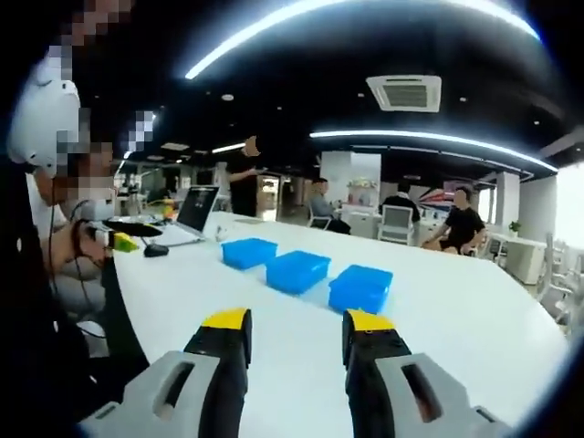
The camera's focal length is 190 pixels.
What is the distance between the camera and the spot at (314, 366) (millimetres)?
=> The camera is 214 millimetres from the spot at (314, 366).
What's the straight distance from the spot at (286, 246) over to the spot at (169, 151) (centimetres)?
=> That's roughly 542.7 centimetres.
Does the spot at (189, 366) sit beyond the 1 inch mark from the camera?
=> yes
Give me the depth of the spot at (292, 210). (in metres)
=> Roughly 4.700 metres from the viewpoint.
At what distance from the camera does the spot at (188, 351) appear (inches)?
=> It's roughly 2.2 inches from the lens.
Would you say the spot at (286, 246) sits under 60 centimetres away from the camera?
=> no
